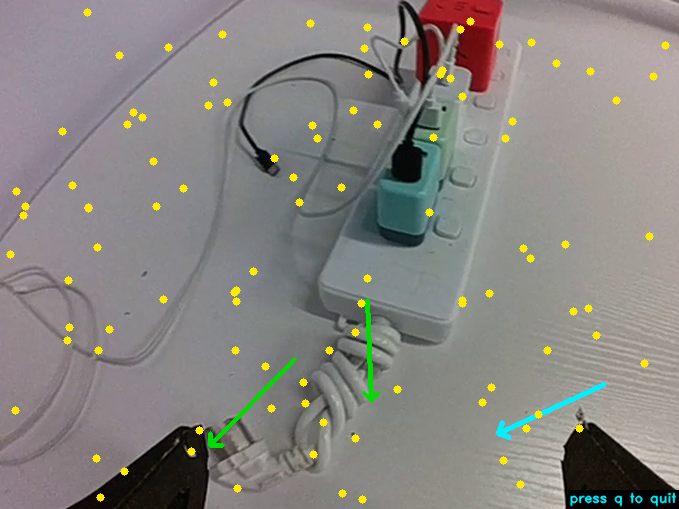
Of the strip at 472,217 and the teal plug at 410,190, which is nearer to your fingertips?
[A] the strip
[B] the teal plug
B
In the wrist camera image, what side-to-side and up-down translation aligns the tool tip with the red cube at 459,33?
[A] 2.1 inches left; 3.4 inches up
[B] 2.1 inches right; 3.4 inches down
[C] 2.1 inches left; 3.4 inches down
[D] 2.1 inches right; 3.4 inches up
D
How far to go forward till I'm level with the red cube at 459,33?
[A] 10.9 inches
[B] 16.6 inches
A
